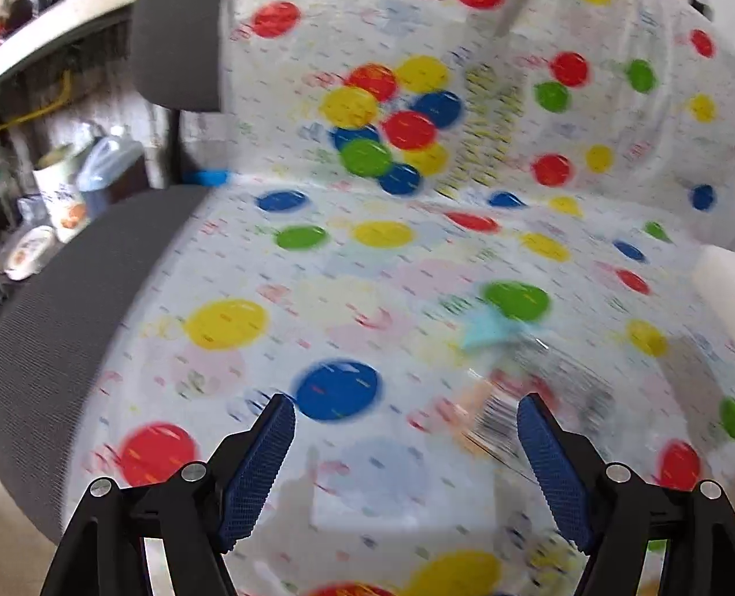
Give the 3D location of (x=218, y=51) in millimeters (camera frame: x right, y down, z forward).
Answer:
(-156, -246, 273)

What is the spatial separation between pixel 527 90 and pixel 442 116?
0.10 metres

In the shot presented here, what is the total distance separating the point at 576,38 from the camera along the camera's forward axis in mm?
243

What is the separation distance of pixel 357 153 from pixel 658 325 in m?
0.33

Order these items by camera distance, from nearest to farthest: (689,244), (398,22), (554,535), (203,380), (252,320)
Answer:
(554,535)
(203,380)
(252,320)
(398,22)
(689,244)

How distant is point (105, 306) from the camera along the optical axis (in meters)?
0.21

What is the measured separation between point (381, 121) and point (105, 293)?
11.31 inches

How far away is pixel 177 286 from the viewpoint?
234mm

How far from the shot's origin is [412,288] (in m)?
0.23

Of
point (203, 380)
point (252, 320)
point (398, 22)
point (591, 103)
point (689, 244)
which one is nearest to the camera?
point (203, 380)

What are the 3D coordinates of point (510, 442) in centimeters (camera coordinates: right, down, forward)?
(7.0, 7.2, 15.6)

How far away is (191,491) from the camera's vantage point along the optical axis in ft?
0.21

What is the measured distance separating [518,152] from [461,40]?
0.466ft

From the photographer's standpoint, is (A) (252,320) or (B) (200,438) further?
(A) (252,320)

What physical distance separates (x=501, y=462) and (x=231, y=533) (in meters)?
0.13

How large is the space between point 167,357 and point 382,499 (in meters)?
0.15

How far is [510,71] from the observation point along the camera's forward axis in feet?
0.90

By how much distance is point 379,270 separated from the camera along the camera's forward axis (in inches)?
9.78

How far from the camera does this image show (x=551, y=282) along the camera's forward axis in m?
0.24

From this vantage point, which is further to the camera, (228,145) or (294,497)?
(228,145)

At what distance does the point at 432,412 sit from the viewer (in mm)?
170

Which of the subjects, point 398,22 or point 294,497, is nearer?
point 294,497

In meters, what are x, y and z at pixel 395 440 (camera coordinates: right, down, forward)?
(0.012, 0.068, 0.159)
